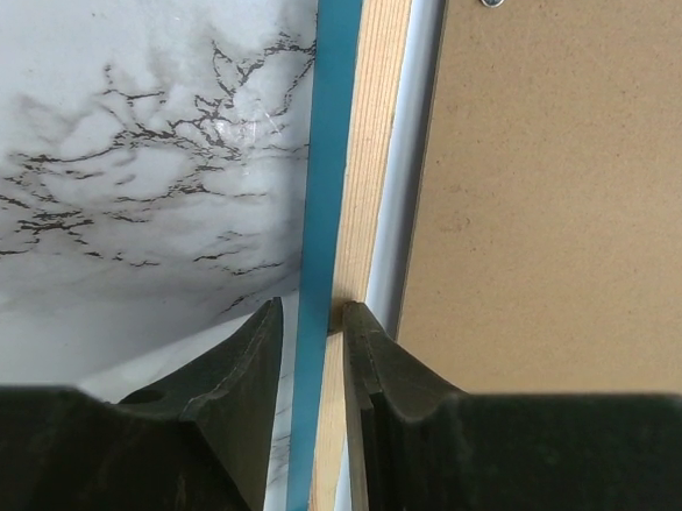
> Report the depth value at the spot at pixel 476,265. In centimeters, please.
19.5 centimeters
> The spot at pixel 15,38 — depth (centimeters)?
8.8 centimeters
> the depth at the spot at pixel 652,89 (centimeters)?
17.1 centimeters
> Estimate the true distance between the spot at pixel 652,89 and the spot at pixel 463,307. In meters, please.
0.112 meters
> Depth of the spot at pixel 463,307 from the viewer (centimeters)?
20.7 centimeters
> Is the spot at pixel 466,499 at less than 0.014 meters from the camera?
no
